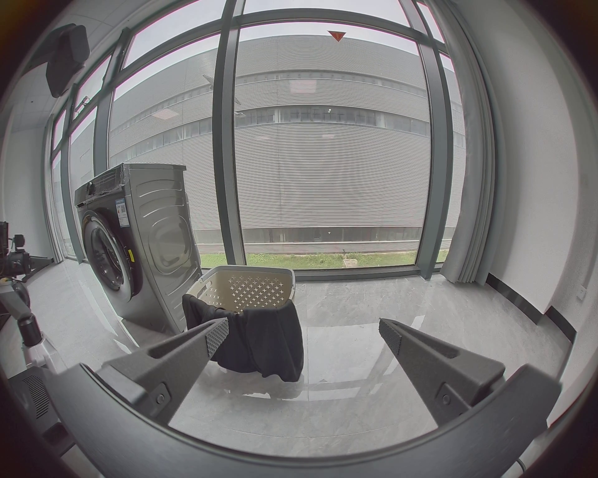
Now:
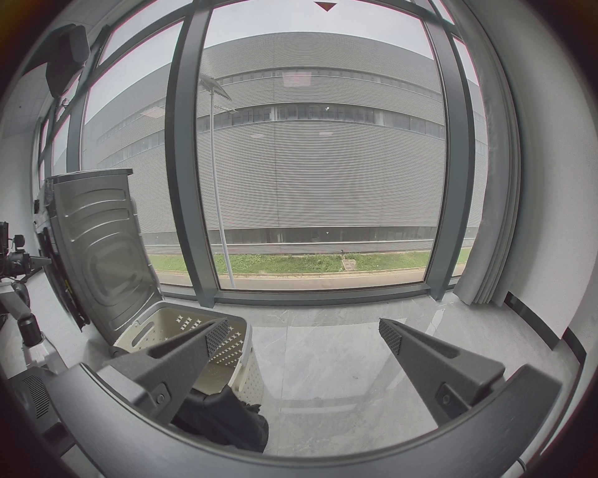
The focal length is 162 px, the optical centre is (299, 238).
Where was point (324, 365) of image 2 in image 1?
[337, 319]
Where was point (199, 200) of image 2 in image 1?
[236, 194]
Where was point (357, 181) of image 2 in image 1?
[358, 183]
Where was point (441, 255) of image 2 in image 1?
[427, 241]
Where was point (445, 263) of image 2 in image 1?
[430, 249]
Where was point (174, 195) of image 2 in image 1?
[220, 190]
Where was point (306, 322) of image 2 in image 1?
[320, 292]
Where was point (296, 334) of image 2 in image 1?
[313, 299]
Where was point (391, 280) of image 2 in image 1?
[386, 262]
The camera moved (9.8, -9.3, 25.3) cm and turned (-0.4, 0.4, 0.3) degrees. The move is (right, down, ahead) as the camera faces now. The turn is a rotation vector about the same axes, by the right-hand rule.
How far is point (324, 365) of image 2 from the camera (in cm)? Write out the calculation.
Match in image 1: (337, 319)
Lens distortion: too large to triangulate
Depth by eye ≈ 56.0 cm
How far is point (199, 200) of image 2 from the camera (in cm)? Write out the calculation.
Match in image 1: (236, 194)
Lens distortion: too large to triangulate
Depth by eye ≈ 77.4 cm
